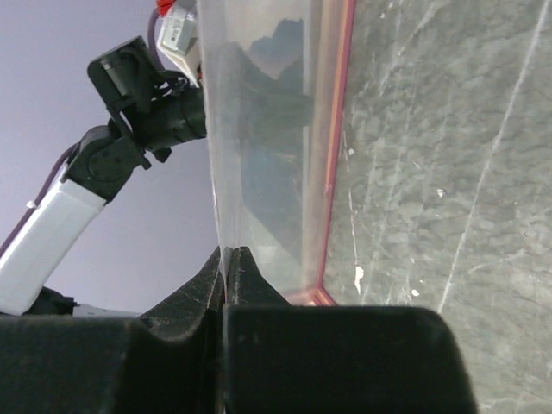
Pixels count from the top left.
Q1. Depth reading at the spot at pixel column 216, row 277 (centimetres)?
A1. The spot at pixel column 216, row 277 sits 10.4 cm from the camera.

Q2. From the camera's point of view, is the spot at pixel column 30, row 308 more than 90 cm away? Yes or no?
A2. No

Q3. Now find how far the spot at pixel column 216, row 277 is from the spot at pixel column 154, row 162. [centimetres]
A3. The distance separating the spot at pixel column 154, row 162 and the spot at pixel column 216, row 277 is roughly 75.2 cm.

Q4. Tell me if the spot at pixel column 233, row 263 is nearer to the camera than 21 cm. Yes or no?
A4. Yes

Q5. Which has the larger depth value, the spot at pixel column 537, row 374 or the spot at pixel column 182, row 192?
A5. Ranking the spot at pixel column 537, row 374 and the spot at pixel column 182, row 192 by depth, the farther comes out as the spot at pixel column 182, row 192.

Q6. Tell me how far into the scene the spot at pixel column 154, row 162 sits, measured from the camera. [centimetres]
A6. Along the camera's viewing axis, the spot at pixel column 154, row 162 is 80.3 cm out.

